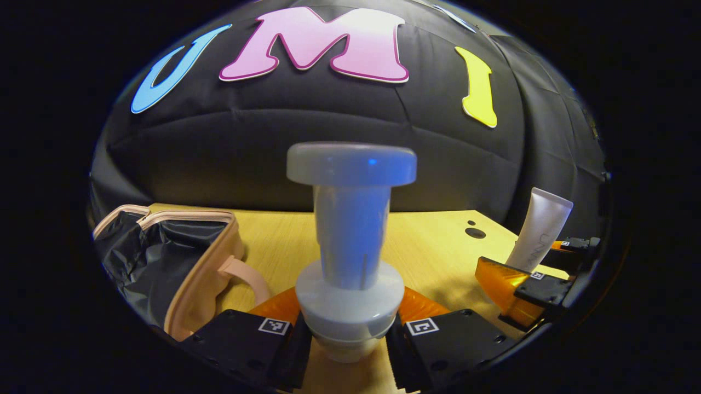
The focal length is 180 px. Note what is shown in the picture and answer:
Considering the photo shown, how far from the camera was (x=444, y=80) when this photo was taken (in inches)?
10.14

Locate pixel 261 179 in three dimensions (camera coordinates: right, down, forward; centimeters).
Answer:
(-19.6, -5.0, 33.6)

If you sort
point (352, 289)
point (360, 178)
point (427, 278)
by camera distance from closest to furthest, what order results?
point (360, 178), point (352, 289), point (427, 278)

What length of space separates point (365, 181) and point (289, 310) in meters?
0.098

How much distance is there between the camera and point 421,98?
283 millimetres

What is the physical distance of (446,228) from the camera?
383 mm

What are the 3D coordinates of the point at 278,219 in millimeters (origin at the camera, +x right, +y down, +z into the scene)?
(-168, 46, 366)

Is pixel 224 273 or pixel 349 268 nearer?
pixel 349 268

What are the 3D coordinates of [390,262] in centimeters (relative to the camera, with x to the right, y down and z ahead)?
(5.6, 11.2, 26.1)

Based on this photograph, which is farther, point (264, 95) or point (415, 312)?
point (264, 95)

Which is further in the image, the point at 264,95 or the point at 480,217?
the point at 480,217

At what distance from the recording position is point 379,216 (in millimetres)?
61

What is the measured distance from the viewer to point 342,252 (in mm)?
63

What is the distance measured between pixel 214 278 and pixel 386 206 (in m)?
0.200

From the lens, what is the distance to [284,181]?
0.351m

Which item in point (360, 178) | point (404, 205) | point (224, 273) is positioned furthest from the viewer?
point (404, 205)

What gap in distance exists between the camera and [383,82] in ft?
0.838

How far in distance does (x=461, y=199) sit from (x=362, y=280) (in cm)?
51.9

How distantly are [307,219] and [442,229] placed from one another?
31.5 centimetres

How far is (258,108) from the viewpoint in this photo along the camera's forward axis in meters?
0.245

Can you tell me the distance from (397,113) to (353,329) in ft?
1.187

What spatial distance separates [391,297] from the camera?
7.3 centimetres

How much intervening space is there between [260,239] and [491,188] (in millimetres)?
679
